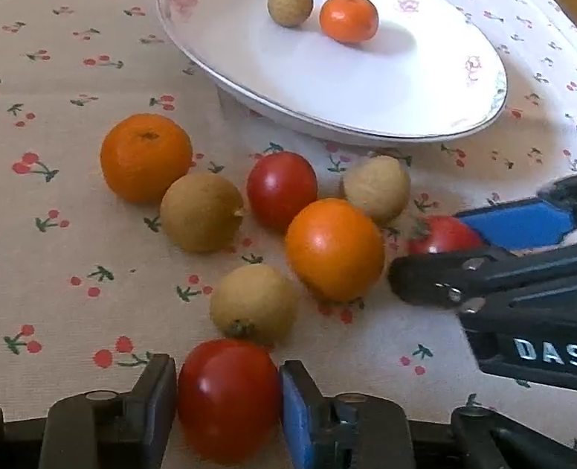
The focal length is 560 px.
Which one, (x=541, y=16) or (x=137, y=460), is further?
(x=541, y=16)

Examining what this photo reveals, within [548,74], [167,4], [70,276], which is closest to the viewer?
[70,276]

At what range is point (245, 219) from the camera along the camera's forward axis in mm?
214

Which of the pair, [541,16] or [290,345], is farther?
[541,16]

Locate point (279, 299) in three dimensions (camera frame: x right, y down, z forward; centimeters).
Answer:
(-0.3, 2.0, 17.5)

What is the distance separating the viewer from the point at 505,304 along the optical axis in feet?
0.433

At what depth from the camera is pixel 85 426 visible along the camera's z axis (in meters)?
0.088

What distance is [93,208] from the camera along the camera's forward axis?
0.655 feet

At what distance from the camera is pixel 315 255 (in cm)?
18.7

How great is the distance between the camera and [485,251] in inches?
6.73

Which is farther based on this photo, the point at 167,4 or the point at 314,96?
the point at 314,96

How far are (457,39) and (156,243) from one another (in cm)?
21.7

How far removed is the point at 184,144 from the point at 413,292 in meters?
0.099

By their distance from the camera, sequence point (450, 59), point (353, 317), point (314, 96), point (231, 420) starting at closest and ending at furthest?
1. point (231, 420)
2. point (353, 317)
3. point (314, 96)
4. point (450, 59)

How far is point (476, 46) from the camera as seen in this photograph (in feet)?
0.962

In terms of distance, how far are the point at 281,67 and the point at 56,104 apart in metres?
0.114

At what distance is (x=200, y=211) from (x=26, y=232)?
0.065 metres

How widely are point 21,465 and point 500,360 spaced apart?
11.5 cm

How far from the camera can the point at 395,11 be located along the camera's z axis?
1.067 ft

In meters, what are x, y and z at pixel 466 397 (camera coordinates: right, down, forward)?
(0.067, 0.059, 0.192)

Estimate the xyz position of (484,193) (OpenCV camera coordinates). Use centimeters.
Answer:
(9.6, -2.0, 26.1)

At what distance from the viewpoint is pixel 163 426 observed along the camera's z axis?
0.378 ft

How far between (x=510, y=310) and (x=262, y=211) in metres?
0.105
